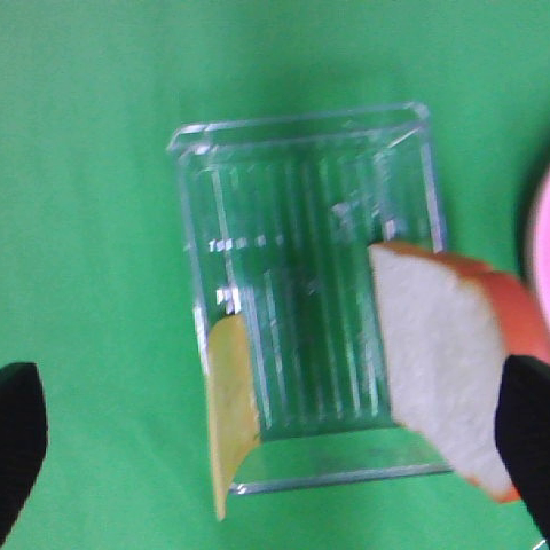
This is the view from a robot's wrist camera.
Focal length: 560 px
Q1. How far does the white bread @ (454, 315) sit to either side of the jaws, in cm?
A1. 8.0 cm to the right or so.

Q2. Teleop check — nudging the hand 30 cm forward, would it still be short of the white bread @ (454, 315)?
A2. No.

